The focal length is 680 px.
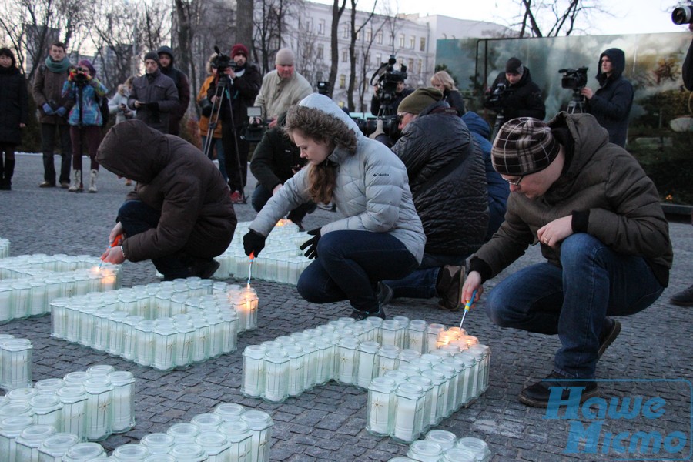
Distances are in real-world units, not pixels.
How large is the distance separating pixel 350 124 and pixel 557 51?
9.85 metres

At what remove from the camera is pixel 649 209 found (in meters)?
3.06

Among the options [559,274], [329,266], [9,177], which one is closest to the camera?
[559,274]

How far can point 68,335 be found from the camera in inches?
154

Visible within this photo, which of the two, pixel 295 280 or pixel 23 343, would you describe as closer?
pixel 23 343

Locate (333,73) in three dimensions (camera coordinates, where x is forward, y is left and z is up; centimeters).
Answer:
(2609, 49, 604)

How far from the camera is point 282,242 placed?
6.64 metres

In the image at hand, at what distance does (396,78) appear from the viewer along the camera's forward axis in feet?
27.7

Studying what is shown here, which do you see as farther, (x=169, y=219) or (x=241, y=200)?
(x=241, y=200)

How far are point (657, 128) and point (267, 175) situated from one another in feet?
25.7

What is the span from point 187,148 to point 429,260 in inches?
78.0

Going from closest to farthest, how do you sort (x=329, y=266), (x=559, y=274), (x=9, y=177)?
(x=559, y=274), (x=329, y=266), (x=9, y=177)

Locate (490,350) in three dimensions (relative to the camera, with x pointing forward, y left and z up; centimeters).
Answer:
(362, -76, -64)

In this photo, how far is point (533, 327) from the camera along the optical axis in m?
3.56

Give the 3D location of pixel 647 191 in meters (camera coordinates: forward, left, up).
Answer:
(3.09, -1.37, 0.18)

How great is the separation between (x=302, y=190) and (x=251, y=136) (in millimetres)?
4856

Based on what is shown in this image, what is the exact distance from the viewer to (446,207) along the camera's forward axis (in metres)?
5.04

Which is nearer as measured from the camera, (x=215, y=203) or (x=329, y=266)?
(x=329, y=266)

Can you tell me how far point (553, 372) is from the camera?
3328 millimetres

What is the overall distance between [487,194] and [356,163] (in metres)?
1.44

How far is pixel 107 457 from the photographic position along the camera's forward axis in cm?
229

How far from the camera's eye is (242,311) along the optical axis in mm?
4305

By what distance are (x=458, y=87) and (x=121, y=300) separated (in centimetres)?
1118
